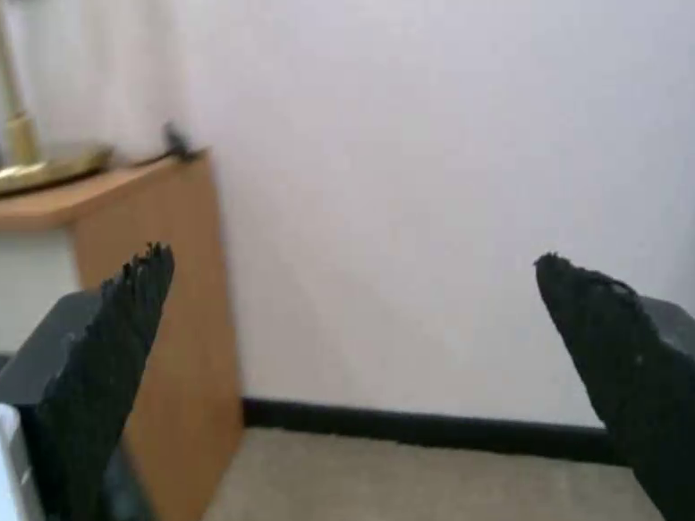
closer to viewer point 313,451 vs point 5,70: point 5,70
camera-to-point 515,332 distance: 0.746 meters
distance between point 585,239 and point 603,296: 0.662 meters
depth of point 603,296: 0.102 meters
